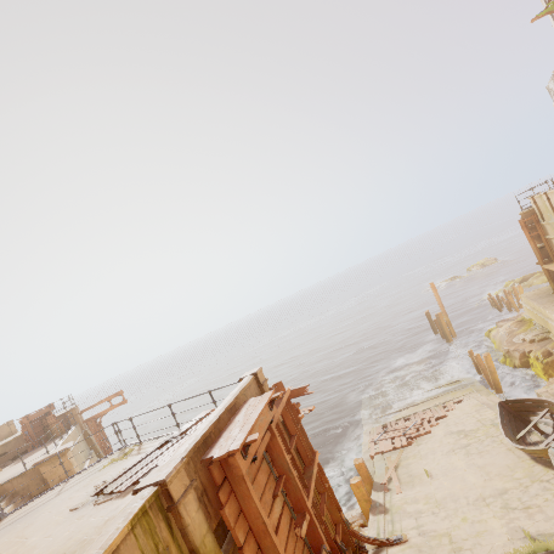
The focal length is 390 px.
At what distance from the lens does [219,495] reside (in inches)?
218

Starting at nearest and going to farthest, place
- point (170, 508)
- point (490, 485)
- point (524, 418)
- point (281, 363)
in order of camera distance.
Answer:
1. point (170, 508)
2. point (490, 485)
3. point (524, 418)
4. point (281, 363)

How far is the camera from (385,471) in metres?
15.2

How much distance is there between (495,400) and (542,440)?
7433 mm

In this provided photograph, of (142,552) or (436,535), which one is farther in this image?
(436,535)

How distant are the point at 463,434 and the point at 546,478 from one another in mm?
5873

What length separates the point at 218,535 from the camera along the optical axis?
17.9 ft

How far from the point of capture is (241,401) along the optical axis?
842cm

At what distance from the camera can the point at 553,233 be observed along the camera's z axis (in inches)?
863

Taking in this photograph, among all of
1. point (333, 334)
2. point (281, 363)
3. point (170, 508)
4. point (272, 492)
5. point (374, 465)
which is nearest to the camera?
point (170, 508)

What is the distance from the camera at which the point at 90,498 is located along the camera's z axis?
939 cm

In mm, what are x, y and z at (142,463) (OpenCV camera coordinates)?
(-3743, 5185, 10205)

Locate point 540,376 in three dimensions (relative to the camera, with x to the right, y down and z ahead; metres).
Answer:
(13.44, 5.19, 20.64)

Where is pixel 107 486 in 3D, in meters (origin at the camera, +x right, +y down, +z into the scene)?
(-4.49, 5.54, 9.61)

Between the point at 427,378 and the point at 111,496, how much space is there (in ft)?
78.7

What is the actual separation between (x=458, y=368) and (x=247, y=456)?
2485 cm

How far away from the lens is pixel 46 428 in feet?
78.5

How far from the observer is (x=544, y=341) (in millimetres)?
21560

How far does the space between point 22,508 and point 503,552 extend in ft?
44.6

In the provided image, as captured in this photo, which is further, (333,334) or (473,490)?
(333,334)

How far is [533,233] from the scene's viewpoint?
2364cm

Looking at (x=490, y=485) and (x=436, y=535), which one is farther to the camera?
(x=490, y=485)

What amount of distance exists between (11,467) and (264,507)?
779 inches
